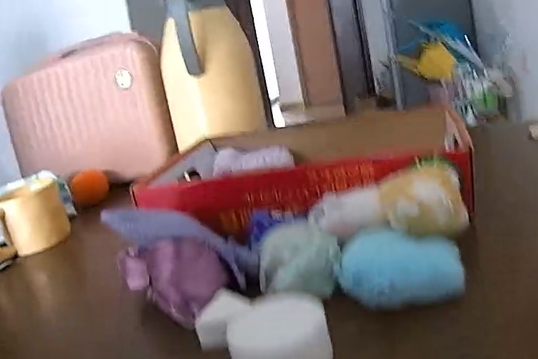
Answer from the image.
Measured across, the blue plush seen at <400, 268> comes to 8.6 cm.
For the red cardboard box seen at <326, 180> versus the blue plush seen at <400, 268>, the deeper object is the red cardboard box.
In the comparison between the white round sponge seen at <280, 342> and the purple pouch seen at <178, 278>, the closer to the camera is the white round sponge.
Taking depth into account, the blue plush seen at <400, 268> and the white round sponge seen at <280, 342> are 10.1 cm apart.
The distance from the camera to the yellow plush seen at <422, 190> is 36.4 cm.
